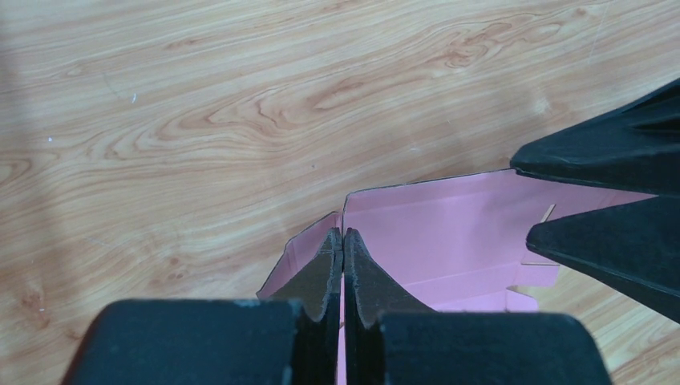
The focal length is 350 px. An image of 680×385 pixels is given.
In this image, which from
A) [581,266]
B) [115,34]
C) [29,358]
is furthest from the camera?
[115,34]

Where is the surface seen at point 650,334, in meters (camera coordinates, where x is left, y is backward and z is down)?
(-0.255, -0.288, 0.117)

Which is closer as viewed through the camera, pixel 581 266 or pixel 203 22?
pixel 581 266

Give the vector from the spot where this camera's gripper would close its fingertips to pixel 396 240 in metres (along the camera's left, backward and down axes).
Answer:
(-0.027, -0.030, 0.006)

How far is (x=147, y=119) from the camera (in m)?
0.262

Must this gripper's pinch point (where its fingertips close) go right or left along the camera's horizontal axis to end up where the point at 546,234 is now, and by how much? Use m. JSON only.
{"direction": "right", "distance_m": 0.093}

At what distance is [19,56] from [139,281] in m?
0.192

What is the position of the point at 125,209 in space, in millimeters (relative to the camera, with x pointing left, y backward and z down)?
(159, -248, 10)

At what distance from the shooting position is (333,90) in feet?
0.943

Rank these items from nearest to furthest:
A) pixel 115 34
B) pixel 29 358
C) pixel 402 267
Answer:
pixel 402 267
pixel 29 358
pixel 115 34

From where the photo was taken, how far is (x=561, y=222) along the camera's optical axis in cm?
15.9

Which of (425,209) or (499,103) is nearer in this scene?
(425,209)

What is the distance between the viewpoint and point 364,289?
84 mm

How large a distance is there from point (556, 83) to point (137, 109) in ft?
1.185

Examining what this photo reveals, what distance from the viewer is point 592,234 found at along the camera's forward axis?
0.149 metres

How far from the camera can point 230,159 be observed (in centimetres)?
26.5

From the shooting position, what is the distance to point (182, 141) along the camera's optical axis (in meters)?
0.263

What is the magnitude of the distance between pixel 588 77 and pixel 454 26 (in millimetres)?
139

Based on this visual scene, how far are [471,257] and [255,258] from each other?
15.0cm

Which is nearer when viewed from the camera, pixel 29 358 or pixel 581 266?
pixel 581 266

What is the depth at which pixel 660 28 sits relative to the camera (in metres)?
0.349

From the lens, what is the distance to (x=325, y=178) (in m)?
0.273

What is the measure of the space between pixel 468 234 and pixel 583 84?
0.787 ft

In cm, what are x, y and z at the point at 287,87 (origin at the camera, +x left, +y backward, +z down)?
(4.8, -28.2, -8.8)

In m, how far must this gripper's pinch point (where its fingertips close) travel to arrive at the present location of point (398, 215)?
0.030

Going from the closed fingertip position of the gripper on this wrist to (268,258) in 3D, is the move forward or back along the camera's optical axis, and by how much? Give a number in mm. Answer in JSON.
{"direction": "forward", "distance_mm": 107}
